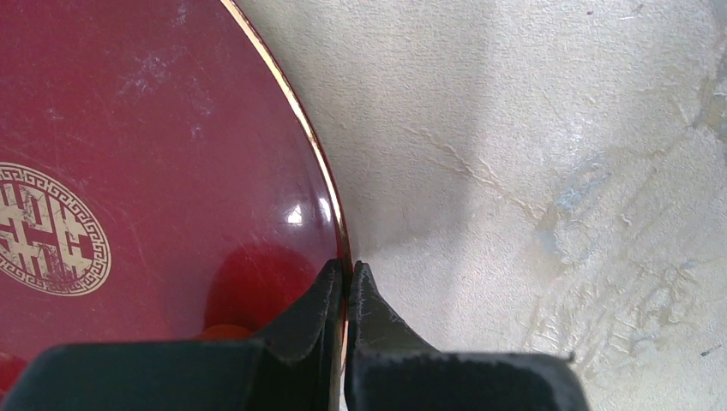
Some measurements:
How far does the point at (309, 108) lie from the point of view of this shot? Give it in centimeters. Approx. 13.0 centimeters.
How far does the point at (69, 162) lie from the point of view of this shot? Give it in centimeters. Approx. 14.5 centimeters.
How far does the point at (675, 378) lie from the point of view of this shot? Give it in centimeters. Approx. 16.9 centimeters.
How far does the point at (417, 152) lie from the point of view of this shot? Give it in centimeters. Approx. 13.4 centimeters.
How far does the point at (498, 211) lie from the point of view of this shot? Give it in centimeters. Approx. 14.1 centimeters.
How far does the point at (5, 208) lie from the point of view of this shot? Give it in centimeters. Approx. 15.6 centimeters.
